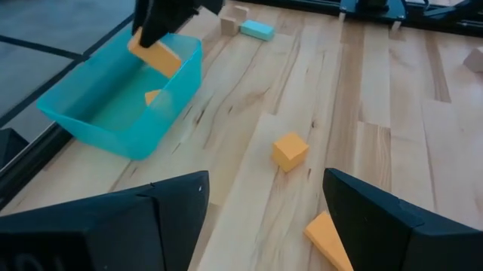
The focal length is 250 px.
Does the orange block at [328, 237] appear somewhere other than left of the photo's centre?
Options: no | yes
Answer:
yes
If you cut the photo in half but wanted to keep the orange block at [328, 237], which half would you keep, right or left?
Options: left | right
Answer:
right
